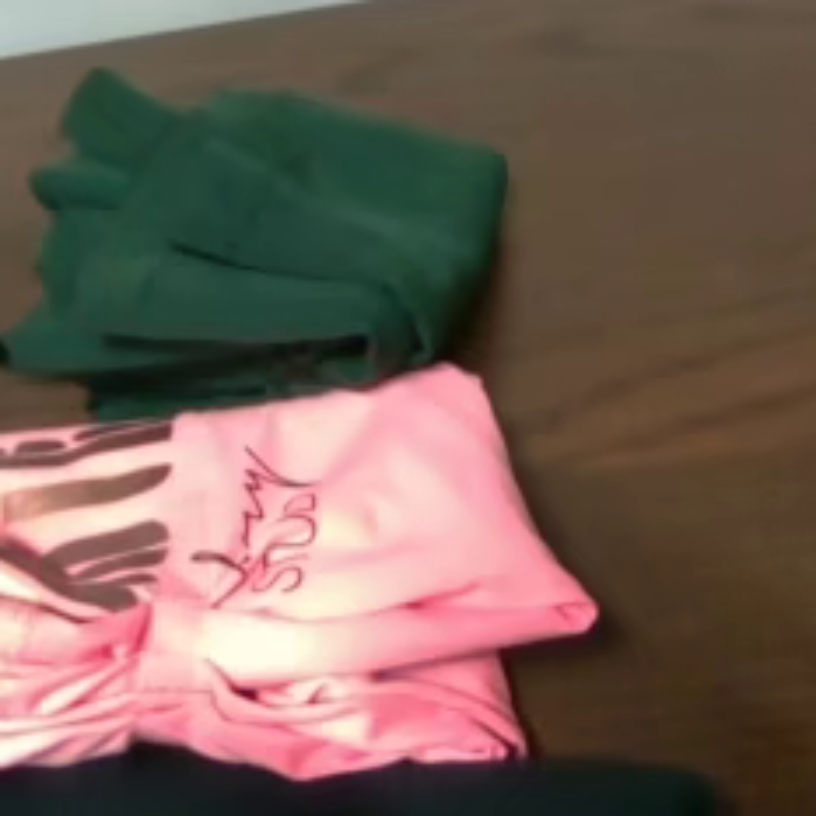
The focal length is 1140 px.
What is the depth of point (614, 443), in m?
0.315
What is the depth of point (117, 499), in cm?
28.8
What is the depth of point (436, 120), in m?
0.474
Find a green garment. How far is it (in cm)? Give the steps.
Location: (271, 222)
Edge pixels: (55, 226), (463, 313)
Span in the image = √((463 − 55)² + (313 − 226)²) = 417 px
True span ≈ 12.8 cm
Depth = focal length × true span / span in the image = 1140 × 12.8 / 417 = 35.0 cm
